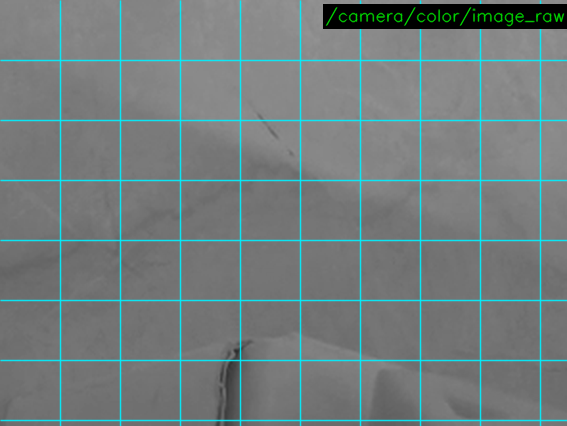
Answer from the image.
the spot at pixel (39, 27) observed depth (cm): 20
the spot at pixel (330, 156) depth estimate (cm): 25
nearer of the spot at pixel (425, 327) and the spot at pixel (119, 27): spot at pixel (119, 27)
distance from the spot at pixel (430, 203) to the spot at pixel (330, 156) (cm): 4
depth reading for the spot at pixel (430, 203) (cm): 27
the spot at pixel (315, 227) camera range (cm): 24
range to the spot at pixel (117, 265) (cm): 20
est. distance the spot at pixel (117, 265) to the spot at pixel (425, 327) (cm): 11
